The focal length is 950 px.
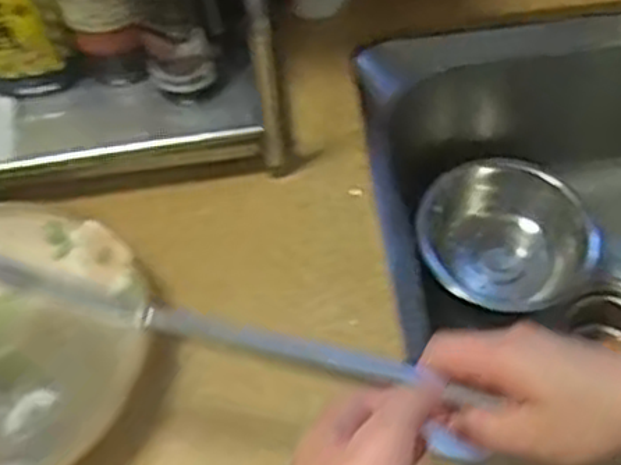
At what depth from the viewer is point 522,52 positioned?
813 millimetres

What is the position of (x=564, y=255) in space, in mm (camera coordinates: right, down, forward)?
(242, 22, 889)

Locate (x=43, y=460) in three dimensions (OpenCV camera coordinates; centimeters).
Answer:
(-14.4, 12.2, 57.0)

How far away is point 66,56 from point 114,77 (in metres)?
0.043

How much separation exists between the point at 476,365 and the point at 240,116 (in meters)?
0.326

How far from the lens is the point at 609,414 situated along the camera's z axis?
1.399ft

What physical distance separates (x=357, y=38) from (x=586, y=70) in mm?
216

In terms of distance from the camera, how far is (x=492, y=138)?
2.994 feet

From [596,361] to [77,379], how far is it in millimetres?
308

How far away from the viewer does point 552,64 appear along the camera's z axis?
2.709 ft

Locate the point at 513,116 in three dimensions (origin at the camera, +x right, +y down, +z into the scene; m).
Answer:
(0.195, -0.111, 0.891)

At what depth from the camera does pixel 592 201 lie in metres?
0.914

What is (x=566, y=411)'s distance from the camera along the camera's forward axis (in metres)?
0.434

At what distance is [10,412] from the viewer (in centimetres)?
59.1

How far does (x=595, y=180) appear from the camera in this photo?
35.94 inches

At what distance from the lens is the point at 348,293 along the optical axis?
0.637 metres
